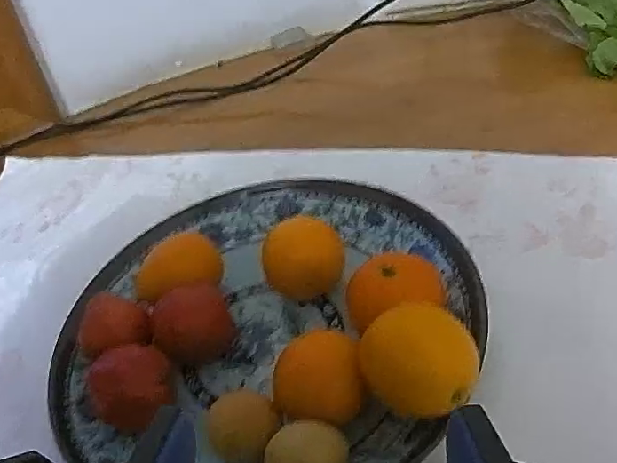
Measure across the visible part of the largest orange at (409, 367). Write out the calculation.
True size ≈ 3.4 cm
Edges: (372, 395), (465, 328)
Apparent size = √((465 - 372)² + (395 - 328)²) = 115 px
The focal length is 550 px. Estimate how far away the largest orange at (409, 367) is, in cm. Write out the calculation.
Depth = focal length × true size / apparent size = 550 × 3.4 / 115 = 16.3 cm
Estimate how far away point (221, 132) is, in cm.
38.7
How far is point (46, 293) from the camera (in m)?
0.28
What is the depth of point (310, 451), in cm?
15.4
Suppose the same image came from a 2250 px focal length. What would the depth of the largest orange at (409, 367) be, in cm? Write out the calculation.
Depth = focal length × true size / apparent size = 2250 × 3.4 / 115 = 66.5 cm
